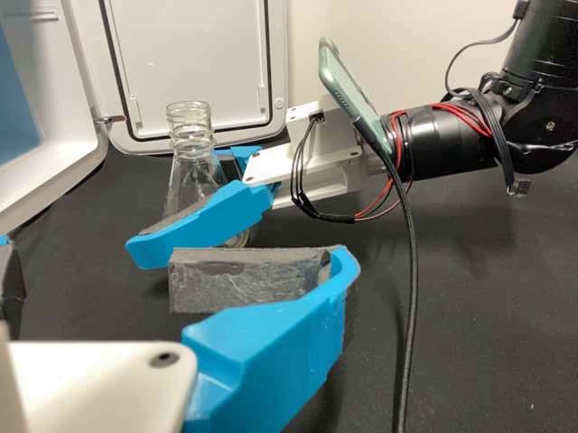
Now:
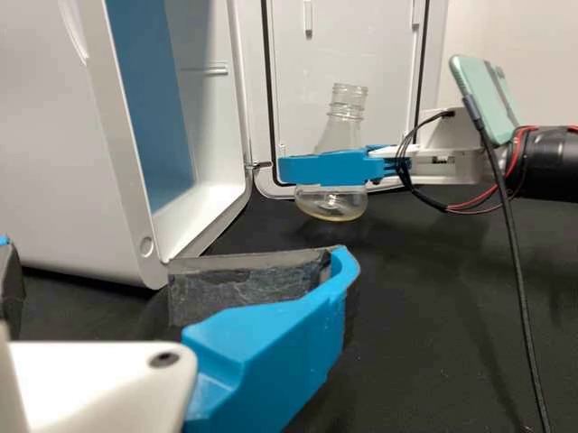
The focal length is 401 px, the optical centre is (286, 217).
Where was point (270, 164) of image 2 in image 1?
[123, 118]
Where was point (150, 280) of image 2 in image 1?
out of view
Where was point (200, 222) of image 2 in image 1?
[40, 178]
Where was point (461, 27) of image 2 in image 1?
out of view
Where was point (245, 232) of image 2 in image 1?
[96, 187]
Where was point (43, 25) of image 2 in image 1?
out of view
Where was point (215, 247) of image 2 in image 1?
[60, 204]
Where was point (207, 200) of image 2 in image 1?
[53, 158]
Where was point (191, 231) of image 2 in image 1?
[27, 187]
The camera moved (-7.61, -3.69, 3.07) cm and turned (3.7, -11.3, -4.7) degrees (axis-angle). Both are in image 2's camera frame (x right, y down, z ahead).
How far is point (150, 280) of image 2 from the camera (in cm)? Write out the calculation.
In image 1: out of view, so can't triangulate
Depth ≈ 38.8 cm
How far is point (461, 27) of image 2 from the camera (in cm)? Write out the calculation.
In image 1: out of view, so can't triangulate
Depth ≈ 60.7 cm
